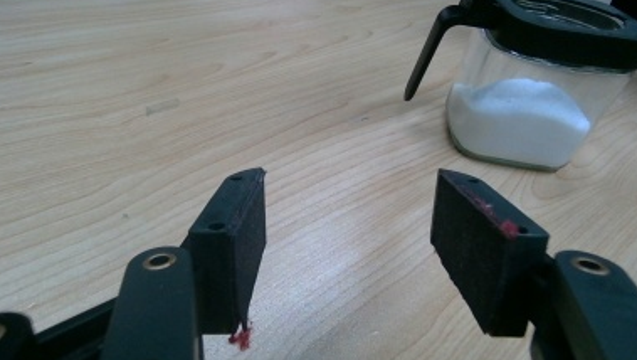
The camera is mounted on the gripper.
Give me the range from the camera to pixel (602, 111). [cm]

19.8 cm.

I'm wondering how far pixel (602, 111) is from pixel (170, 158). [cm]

23.6 cm.

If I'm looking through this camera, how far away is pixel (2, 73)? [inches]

9.4 in.

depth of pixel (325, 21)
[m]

0.380 m.

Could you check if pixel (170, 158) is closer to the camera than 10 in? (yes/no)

Yes.

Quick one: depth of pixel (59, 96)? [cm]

22.7 cm.

